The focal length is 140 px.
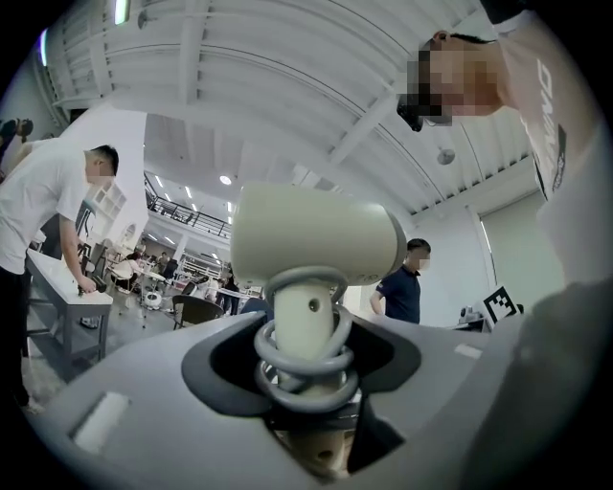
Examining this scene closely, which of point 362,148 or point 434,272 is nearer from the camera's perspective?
point 362,148

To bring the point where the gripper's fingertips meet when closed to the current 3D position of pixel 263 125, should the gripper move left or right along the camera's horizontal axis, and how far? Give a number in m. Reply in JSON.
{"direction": "left", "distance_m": 0.452}

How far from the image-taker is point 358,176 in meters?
1.801

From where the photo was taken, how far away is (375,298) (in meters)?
0.978

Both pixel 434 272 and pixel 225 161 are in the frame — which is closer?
pixel 434 272

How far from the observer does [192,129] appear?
414.6 centimetres

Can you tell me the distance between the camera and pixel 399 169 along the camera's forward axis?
1.624 meters

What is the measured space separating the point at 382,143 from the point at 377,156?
7.53 inches

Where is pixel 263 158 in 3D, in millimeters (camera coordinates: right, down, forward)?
(-1657, -3557, 5530)

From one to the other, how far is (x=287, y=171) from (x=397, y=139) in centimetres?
533.2

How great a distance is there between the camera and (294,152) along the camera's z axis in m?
1.518

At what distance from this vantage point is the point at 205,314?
1.127 m

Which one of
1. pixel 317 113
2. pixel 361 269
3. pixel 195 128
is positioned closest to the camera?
pixel 361 269

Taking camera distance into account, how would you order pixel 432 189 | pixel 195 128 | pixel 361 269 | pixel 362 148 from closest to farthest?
pixel 361 269 → pixel 362 148 → pixel 432 189 → pixel 195 128

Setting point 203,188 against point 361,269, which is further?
point 203,188

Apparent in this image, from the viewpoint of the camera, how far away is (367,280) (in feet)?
0.342

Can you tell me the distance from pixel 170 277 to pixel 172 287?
1.435 feet

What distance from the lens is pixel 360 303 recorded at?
296.3 centimetres

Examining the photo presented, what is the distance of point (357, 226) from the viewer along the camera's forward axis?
9.4 cm

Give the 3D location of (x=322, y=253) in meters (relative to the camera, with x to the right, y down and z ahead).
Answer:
(0.012, 0.007, 0.087)

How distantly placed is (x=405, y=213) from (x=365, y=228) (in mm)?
2908

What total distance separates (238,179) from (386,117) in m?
7.338

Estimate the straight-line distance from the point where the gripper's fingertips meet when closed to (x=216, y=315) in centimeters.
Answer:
155.3

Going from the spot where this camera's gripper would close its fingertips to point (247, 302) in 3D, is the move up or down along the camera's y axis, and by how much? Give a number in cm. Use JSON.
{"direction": "down", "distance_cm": 60.9}

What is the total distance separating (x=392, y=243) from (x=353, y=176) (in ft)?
6.440

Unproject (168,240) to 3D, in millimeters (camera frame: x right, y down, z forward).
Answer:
(-6554, -54, 5512)

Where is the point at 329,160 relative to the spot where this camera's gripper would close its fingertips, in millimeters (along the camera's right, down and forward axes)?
(324, -1059, 1511)
